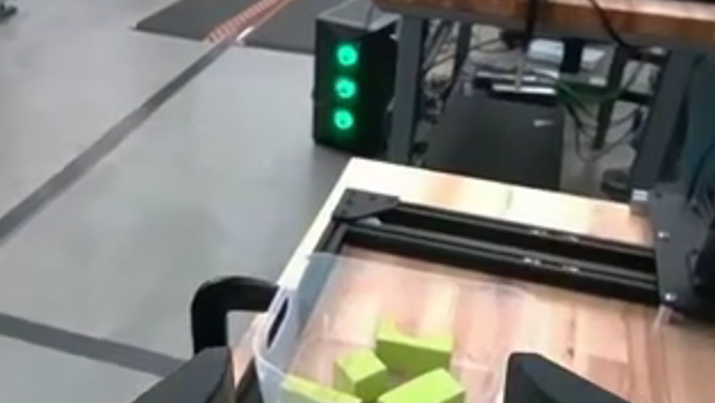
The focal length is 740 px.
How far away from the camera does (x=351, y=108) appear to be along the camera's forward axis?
282.6 centimetres

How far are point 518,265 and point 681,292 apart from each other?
15.0 centimetres

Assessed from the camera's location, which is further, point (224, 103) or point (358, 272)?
point (224, 103)

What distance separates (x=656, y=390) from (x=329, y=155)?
2.309 m

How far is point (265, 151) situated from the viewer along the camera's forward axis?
287.8cm

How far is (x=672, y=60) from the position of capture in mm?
1724

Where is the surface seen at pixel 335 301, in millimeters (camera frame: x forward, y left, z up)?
(671, 21, -92)

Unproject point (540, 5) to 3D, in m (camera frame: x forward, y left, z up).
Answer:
(1.676, -0.399, 0.427)

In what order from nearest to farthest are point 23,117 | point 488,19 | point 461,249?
point 461,249 < point 488,19 < point 23,117

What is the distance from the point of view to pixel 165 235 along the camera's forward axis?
2330mm

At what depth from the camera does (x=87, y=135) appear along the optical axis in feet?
9.602

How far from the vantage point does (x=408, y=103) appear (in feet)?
6.275

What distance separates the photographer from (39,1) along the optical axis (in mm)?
4315

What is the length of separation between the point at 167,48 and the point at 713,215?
3.478 m

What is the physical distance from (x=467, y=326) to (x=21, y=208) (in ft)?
7.101

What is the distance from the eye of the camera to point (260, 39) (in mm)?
3927

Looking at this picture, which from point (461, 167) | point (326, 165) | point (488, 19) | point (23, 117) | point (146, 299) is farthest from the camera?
point (23, 117)

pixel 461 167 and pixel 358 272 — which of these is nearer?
pixel 358 272

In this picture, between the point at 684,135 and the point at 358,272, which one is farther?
the point at 684,135

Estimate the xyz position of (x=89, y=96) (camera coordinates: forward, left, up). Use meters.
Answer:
(3.256, 1.187, 0.461)

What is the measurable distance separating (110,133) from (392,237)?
2.453 metres

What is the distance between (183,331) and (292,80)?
1816 mm

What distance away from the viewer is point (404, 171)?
35.40 inches
